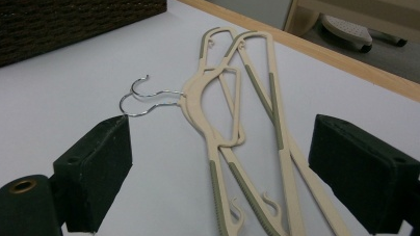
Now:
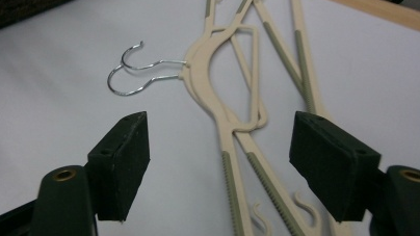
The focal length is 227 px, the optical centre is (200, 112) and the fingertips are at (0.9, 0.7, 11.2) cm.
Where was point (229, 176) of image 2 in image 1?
[214, 178]
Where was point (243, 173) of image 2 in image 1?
[225, 177]
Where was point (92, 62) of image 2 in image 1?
[106, 89]
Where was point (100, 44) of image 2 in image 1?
[113, 75]
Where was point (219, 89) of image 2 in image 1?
[209, 115]
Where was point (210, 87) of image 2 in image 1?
[202, 113]
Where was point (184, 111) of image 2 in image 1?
[180, 130]
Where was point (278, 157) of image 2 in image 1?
[252, 167]
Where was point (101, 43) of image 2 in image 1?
[114, 74]
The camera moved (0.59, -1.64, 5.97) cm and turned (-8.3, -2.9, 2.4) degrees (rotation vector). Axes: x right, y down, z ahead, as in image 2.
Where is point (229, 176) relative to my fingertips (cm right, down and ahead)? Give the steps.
In image 1: (214, 178)
Lens distortion: small
With the camera's turn undone = (214, 178) rotated by (8.3, 2.9, -2.4) degrees = (227, 143)
Parallax in y = 143 − 176 = -33 px
Pixels from centre = 143 − 112 = 31 px
Depth = (focal length × move down − pixels from centre × move ahead) ÷ parallax = (227 × (-1.64) − 31 × 5.97) ÷ (-33) = (-372.28 − 185.07) ÷ (-33) = -557.35 ÷ (-33) = 16.9 cm
Right of the camera = (x − centre x) × depth ÷ focal length = (229 − 200) × 16.9 ÷ 227 = 2.2 cm
Down from the camera = (y − centre y) × depth ÷ focal length = (176 − 112) × 16.9 ÷ 227 = 4.8 cm
From the fingertips = (right, down, depth) − fingertips = (2.2, 4.8, 16.9) − (0.9, 0.7, 11.2) = (1.3, 4.1, 5.7) cm
Would the fingertips close on that exact spot? no
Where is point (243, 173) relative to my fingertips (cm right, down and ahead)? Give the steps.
In image 1: (225, 177)
Lens distortion: small
With the camera's turn undone = (225, 177) rotated by (8.3, 2.9, -2.4) degrees = (238, 142)
Parallax in y = 142 − 173 = -31 px
Pixels from centre = 142 − 112 = 30 px
Depth = (focal length × move down − pixels from centre × move ahead) ÷ parallax = (227 × (-1.64) − 30 × 5.97) ÷ (-31) = (-372.28 − 179.1) ÷ (-31) = -551.38 ÷ (-31) = 17.8 cm
Right of the camera = (x − centre x) × depth ÷ focal length = (243 − 200) × 17.8 ÷ 227 = 3.4 cm
Down from the camera = (y − centre y) × depth ÷ focal length = (173 − 112) × 17.8 ÷ 227 = 4.8 cm
From the fingertips = (right, down, depth) − fingertips = (3.4, 4.8, 17.8) − (0.9, 0.7, 11.2) = (2.5, 4.1, 6.6) cm
Would the fingertips close on that exact spot? no
